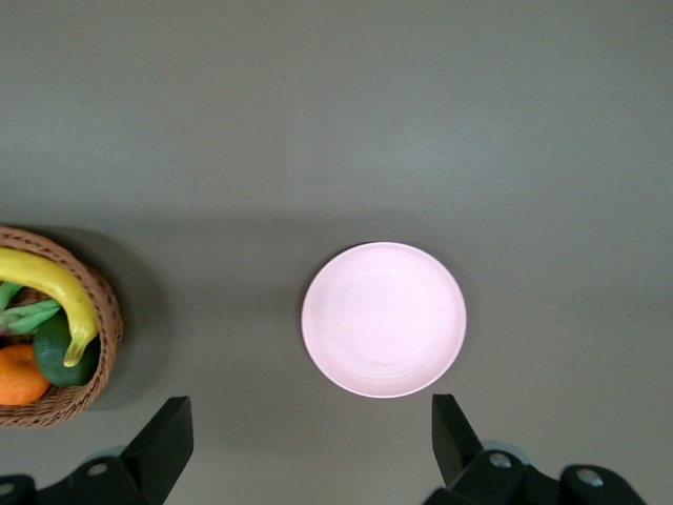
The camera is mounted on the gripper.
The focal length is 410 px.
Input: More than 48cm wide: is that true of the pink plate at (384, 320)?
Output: nope
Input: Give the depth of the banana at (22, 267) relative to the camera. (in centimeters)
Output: 46.7cm or so.
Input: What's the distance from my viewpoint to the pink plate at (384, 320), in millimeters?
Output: I'd say 515mm.
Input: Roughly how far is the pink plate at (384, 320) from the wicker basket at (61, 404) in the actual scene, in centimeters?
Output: roughly 41.0cm
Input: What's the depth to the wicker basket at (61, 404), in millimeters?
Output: 494mm, roughly.
